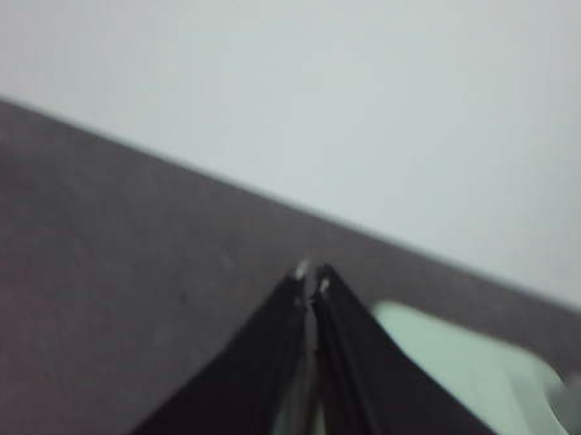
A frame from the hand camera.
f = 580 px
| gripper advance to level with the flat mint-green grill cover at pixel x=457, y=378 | 8.8 in |
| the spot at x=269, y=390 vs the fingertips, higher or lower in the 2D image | lower |
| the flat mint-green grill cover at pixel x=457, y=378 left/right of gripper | right |
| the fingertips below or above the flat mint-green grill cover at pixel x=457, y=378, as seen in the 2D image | above |
